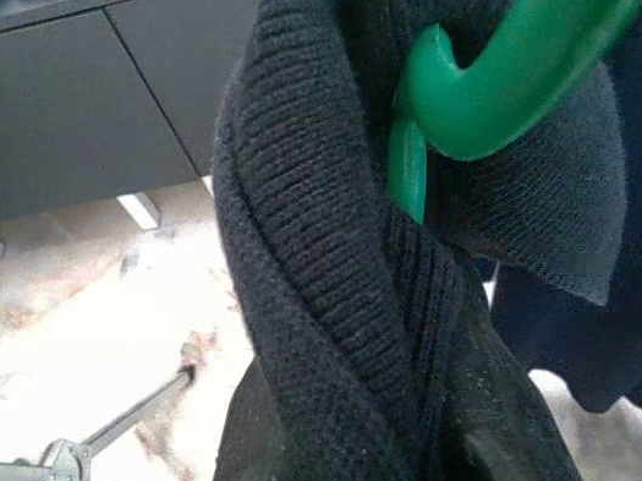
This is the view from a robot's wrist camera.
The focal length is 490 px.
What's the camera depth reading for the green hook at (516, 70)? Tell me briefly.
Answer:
Its depth is about 6cm.
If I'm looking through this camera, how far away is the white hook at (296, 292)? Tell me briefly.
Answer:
This image doesn't seem to have a white hook in it.
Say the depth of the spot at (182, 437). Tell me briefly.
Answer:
Close to 80cm.
